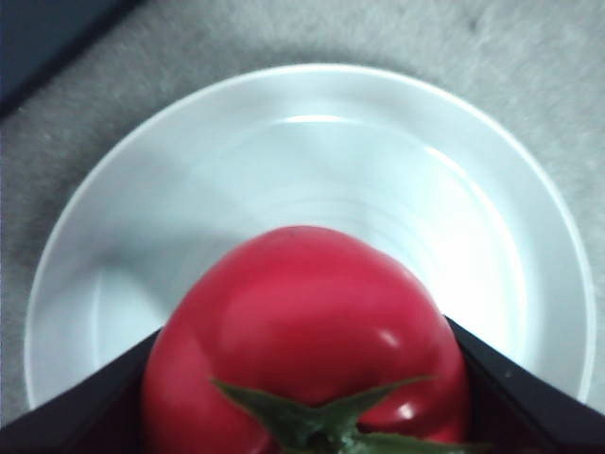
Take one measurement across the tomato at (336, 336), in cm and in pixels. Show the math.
Real span ~ 6.1 cm
Endpoints: (153, 348), (449, 329)
Apparent span = sqrt((449 - 153)**2 + (348 - 329)**2) = 297 px
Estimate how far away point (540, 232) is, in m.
0.15
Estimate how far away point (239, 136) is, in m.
0.14
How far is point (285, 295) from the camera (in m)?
0.08
